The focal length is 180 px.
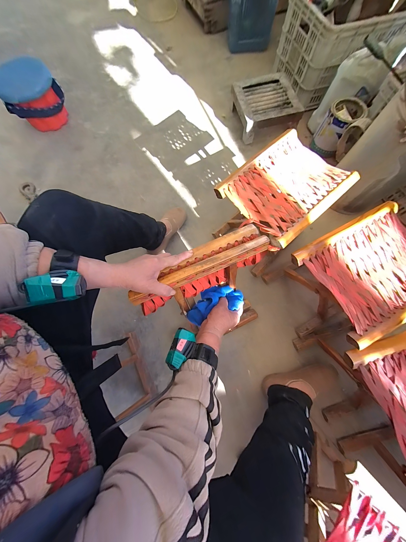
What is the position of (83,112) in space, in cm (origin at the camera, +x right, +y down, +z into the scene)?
(-63.1, -83.4, 96.6)

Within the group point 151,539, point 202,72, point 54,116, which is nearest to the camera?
point 151,539

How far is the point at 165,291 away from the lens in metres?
0.353

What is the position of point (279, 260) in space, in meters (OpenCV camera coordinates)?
(0.326, -0.046, 0.783)

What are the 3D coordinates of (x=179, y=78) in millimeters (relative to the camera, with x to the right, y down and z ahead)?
(-134, -1076, 1023)

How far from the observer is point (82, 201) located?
1.205 feet

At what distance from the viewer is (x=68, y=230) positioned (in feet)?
1.105

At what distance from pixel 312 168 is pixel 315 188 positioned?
76 millimetres

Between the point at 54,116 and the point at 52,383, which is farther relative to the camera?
the point at 54,116

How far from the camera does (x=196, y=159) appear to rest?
902mm

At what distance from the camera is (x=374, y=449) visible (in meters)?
0.568

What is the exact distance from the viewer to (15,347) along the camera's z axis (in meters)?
0.200

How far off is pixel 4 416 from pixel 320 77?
1396 millimetres

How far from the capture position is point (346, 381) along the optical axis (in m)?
0.631

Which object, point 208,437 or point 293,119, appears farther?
point 293,119

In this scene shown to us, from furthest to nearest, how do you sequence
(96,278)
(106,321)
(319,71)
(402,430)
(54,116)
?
(54,116), (319,71), (106,321), (402,430), (96,278)

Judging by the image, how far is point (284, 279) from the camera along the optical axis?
724 millimetres

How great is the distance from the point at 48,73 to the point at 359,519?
172.3 centimetres

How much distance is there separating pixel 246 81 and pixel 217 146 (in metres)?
0.307

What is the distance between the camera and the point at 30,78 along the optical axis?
822 mm

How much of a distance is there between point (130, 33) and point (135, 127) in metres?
0.787

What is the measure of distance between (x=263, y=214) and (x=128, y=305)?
1.938 feet
